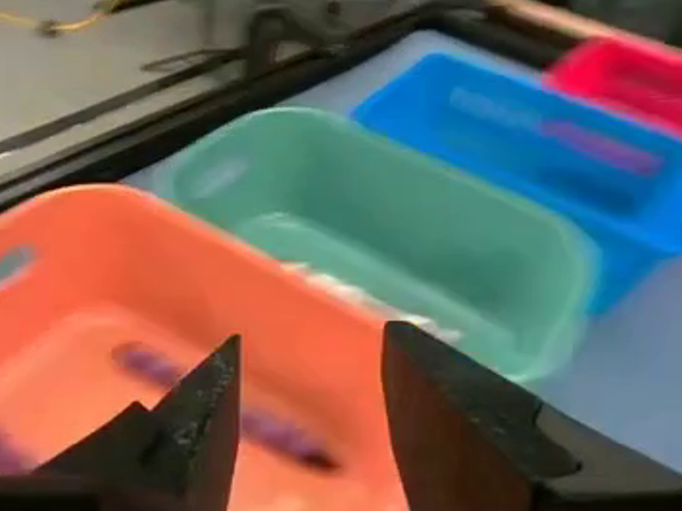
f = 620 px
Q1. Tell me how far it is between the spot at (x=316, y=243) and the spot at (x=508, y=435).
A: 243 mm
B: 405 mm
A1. A

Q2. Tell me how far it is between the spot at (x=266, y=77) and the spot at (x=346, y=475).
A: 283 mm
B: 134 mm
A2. A

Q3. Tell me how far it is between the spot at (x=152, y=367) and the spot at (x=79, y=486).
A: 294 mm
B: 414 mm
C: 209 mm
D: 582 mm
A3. C

